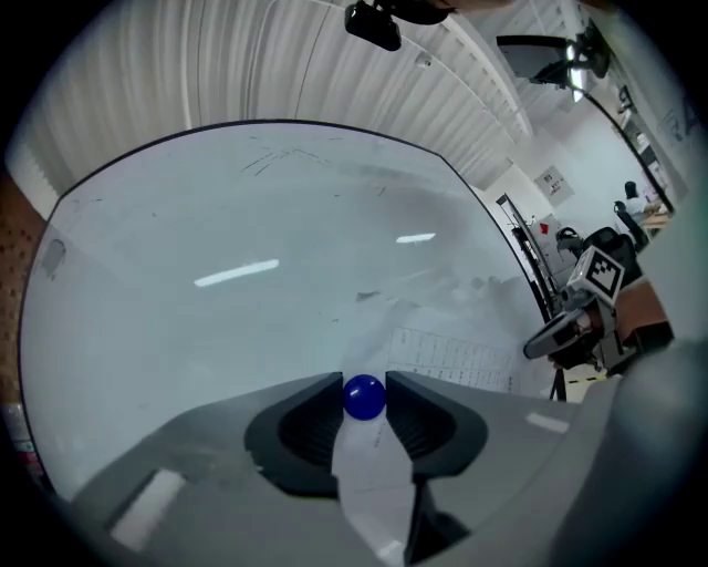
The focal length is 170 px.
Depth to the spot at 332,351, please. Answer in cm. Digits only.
14
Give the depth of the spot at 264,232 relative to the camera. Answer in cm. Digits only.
16
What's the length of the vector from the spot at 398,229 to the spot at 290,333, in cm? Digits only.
20
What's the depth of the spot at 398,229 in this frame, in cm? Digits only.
23
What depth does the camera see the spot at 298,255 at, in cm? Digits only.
17
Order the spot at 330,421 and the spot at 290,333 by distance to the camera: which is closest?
spot at 330,421
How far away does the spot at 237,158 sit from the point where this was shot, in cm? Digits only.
20
